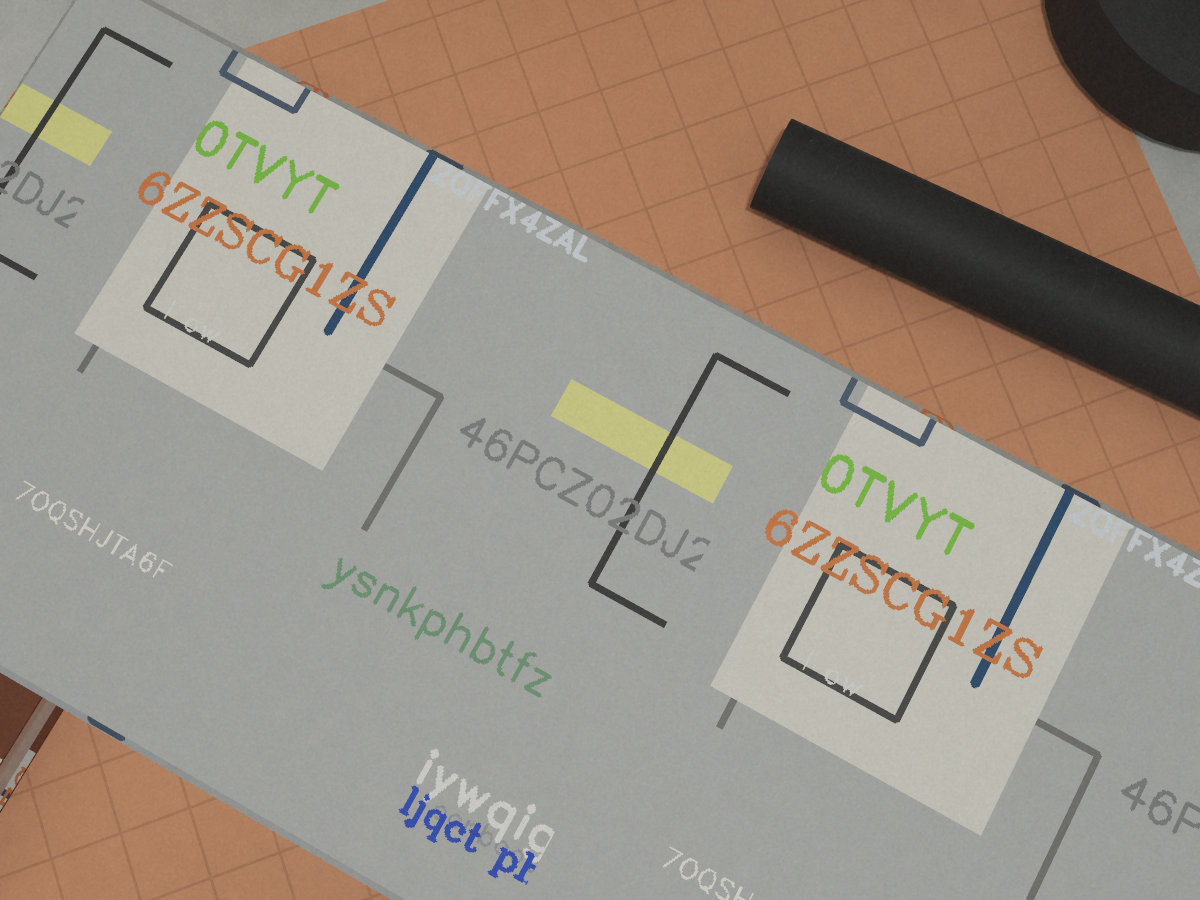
Question: How far into the scene is the point at [901, 220], counting from the camera?
Answer: 31.2 centimetres

Question: How much extra distance from the camera does the point at [1125, 76] have compared with the point at [520, 605]?
Answer: 20.9 centimetres

Question: Find the real distance, not the image one, between the point at [1125, 76] and the point at [644, 14].
Answer: 12.8 centimetres

Question: Guess how far the point at [773, 834] is from the lens.
Answer: 11.1 centimetres

Question: Depth estimate for the point at [1087, 37], please.
Answer: 32.6 centimetres

Question: Next, the distance between the point at [1087, 37] and the point at [520, 605].
Answer: 27.9 centimetres

Question: what depth is the point at [1036, 455] at
Answer: 32.8 centimetres

Question: How far does the camera sit from the point at [644, 14]?
Answer: 34.7 centimetres

